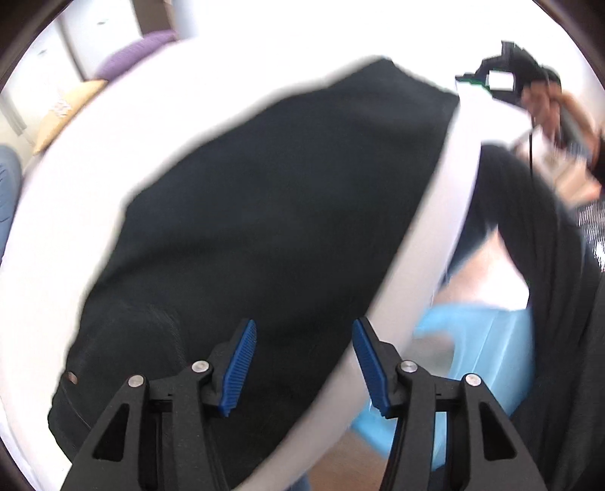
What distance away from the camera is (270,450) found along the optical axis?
14.4 centimetres

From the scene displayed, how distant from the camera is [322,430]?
0.15 metres

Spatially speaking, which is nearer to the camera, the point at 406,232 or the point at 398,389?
the point at 398,389

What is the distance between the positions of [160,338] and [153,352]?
1.7 centimetres

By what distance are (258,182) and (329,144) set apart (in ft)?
0.35

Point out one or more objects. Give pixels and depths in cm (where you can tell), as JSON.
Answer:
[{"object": "white bed", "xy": [94, 181]}, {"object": "black pants", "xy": [264, 211], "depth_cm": 23.3}]

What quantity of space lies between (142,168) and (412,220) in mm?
376

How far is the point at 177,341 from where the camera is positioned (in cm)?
18.0

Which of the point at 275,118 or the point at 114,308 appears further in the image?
the point at 275,118

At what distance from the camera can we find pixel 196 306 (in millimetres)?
194

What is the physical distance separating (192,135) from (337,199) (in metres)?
0.24

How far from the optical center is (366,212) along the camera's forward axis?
0.24 meters

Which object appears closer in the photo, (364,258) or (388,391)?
(388,391)

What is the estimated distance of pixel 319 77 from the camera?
13.25 inches

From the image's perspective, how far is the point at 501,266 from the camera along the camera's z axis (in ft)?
2.87

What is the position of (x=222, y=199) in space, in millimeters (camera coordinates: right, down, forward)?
(-90, -65, 237)

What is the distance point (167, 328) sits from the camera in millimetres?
185

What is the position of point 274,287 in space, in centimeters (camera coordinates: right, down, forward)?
(-2.7, 2.5, 20.3)
